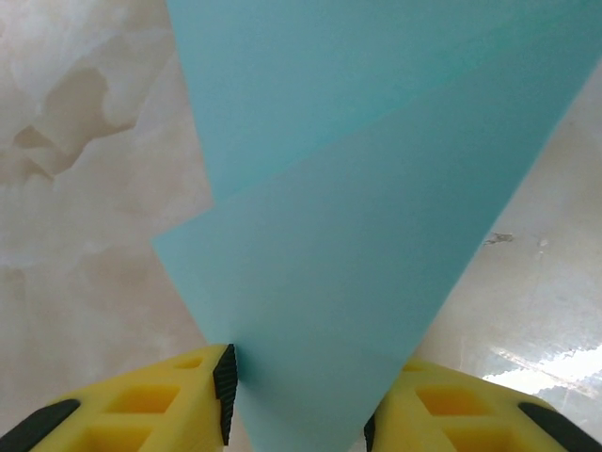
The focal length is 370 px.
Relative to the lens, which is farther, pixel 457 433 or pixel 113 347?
pixel 113 347

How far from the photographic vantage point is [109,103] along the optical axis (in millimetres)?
116

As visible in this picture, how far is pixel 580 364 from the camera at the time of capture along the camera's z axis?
0.296ft

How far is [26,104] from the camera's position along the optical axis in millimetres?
123

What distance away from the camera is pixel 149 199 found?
0.374ft

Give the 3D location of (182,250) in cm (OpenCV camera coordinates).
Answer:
(-3.3, 0.6, 11.0)

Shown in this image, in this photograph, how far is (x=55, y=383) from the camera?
124 millimetres

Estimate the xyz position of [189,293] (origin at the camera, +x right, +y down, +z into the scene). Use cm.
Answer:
(-3.1, 1.9, 11.0)

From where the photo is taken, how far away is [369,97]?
94 mm

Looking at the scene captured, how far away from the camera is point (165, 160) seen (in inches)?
4.43

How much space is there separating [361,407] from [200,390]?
0.130 ft

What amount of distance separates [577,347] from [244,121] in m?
0.105

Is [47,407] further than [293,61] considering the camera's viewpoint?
No

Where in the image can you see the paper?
(376,235)

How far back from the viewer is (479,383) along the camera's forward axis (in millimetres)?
70

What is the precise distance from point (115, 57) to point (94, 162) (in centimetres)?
3.3

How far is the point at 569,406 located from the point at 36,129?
0.577 feet

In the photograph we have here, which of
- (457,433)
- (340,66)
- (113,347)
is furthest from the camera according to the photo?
(113,347)
